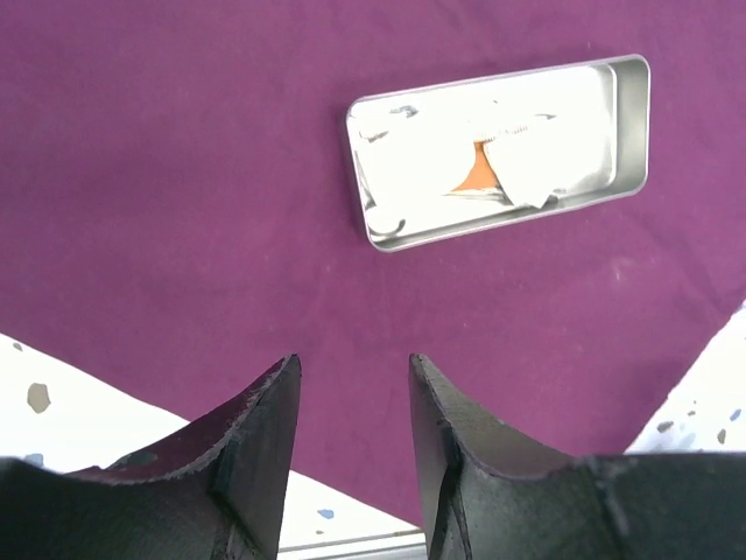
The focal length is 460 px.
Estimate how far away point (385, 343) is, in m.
0.319
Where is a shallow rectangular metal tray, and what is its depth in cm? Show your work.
Location: (610, 86)
Endpoints: (494, 76), (519, 221)
Apparent span = sqrt((519 - 494)**2 + (221 - 76)**2) = 147 px
True span ~ 9.5 cm
Distance = focal length * true span / apparent span = 460 * 9.5 / 147 = 29.7 cm
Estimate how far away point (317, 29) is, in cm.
25.2
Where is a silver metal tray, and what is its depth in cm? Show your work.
Location: (467, 156)
Endpoints: (494, 76), (518, 220)
Apparent span = sqrt((518 - 494)**2 + (220 - 76)**2) = 146 px
True span ~ 9.4 cm
Distance = focal length * true span / apparent span = 460 * 9.4 / 146 = 29.6 cm
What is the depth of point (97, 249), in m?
0.254
